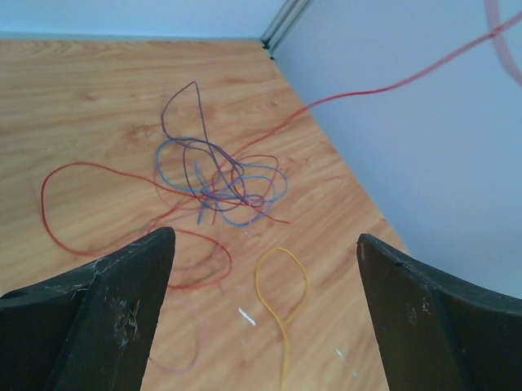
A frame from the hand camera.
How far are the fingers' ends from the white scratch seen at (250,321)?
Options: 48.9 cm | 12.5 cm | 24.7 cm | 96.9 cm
24.7 cm
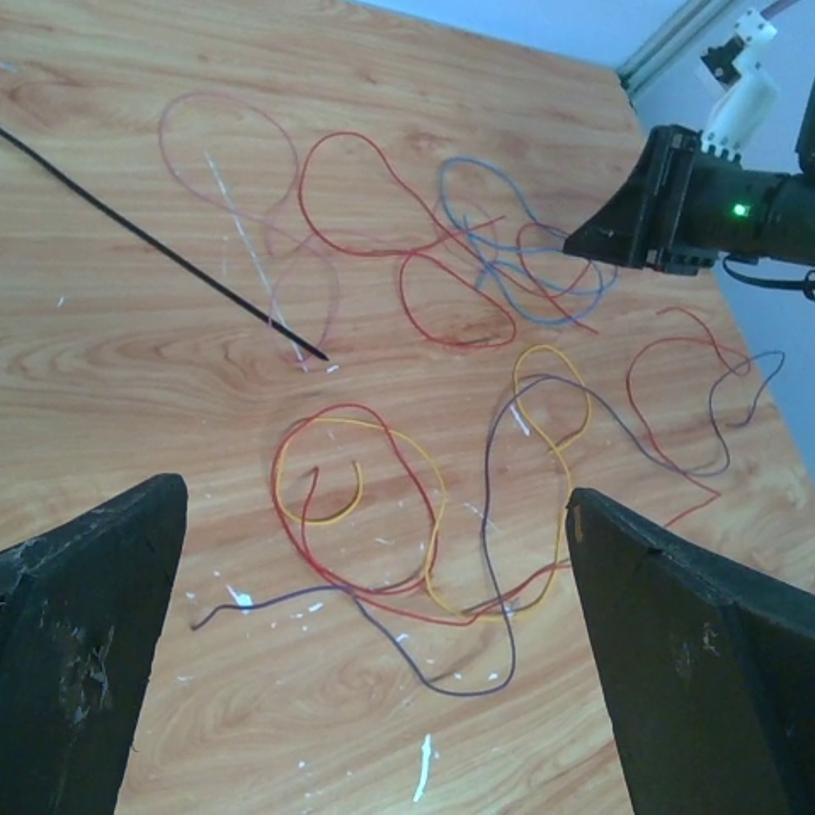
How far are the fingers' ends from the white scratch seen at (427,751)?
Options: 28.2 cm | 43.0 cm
28.2 cm
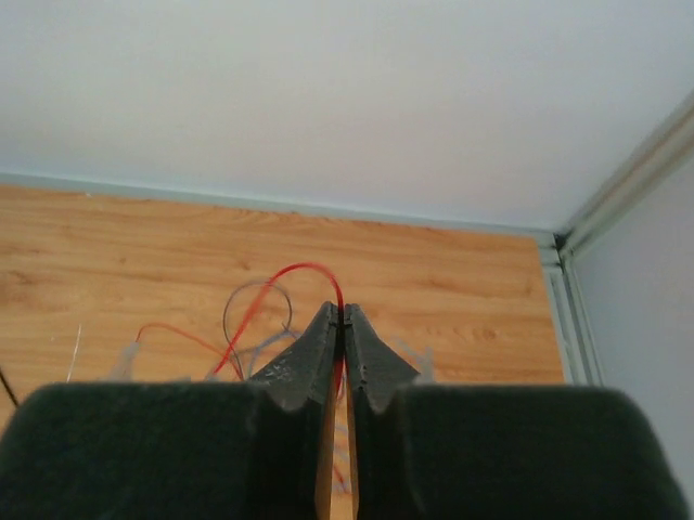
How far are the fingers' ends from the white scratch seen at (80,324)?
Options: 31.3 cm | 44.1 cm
44.1 cm
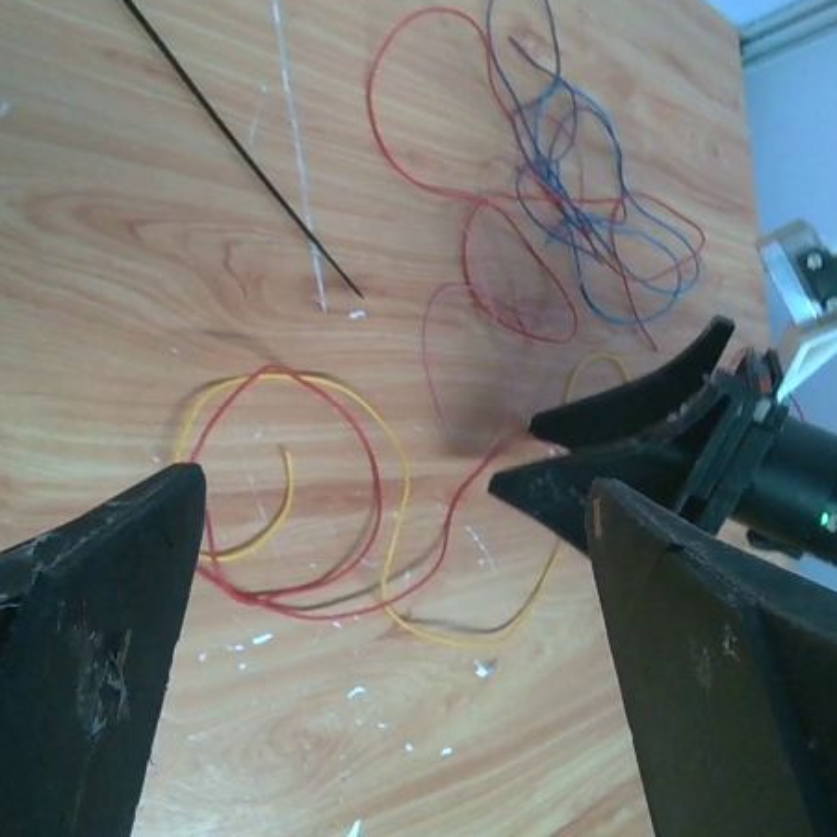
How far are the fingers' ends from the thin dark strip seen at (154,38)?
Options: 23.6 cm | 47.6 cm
23.6 cm
